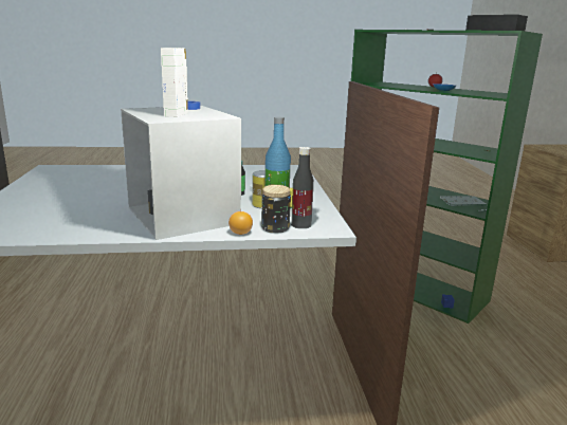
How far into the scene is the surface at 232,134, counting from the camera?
1.24 meters.
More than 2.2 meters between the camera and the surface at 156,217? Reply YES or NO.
NO.
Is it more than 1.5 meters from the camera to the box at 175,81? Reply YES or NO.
NO.
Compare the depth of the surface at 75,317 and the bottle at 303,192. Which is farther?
The surface at 75,317.
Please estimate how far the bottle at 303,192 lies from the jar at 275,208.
0.09 meters.
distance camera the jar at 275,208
1.26 meters.
